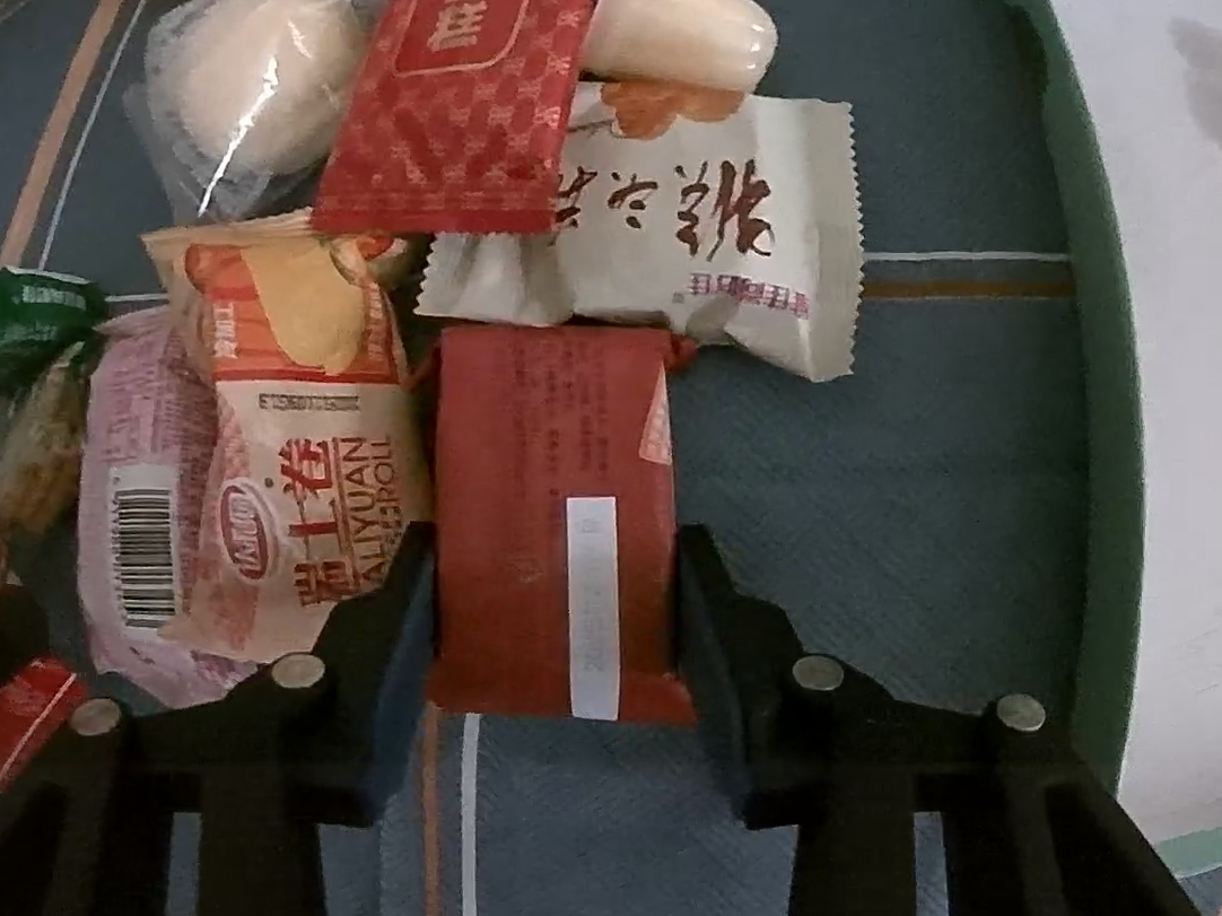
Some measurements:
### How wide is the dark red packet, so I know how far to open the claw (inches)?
1.5

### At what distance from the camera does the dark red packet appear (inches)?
4.2

